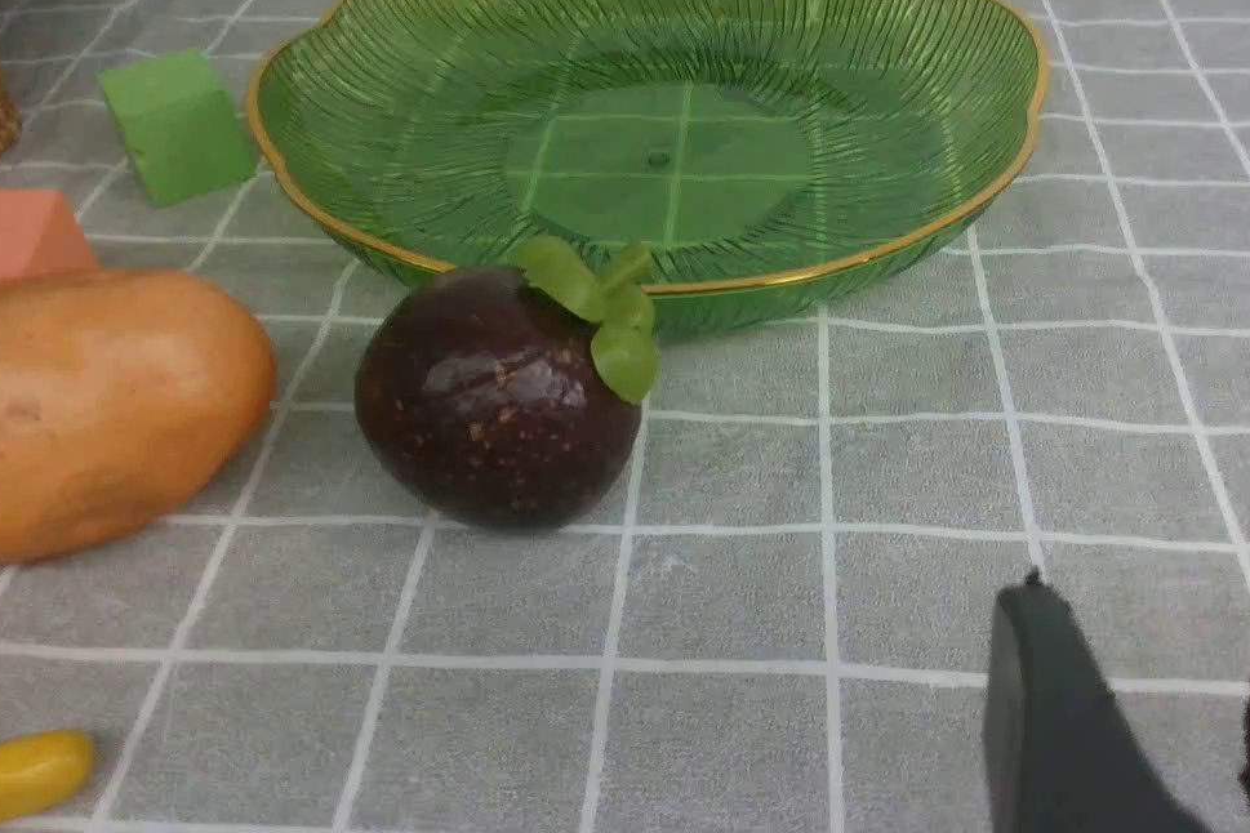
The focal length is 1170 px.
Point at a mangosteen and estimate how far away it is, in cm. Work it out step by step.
Position in the image: (496, 402)
Opposite edges: (355, 383), (653, 383)
Size in the image = 653 - 355 = 298 px
True size: about 6.6 cm
Distance from the camera = focal length * true size / size in the image = 1170 * 6.6 / 298 = 25.9 cm
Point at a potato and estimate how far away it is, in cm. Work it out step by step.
Position in the image: (50, 414)
Opposite edges: (66, 275), (66, 552)
Size in the image = 552 - 275 = 277 px
True size: about 6.4 cm
Distance from the camera = focal length * true size / size in the image = 1170 * 6.4 / 277 = 27.0 cm
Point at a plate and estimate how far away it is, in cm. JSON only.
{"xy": [655, 150], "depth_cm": 41.4}
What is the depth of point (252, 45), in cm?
48.4
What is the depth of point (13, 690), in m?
0.260
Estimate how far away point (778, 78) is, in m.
0.447
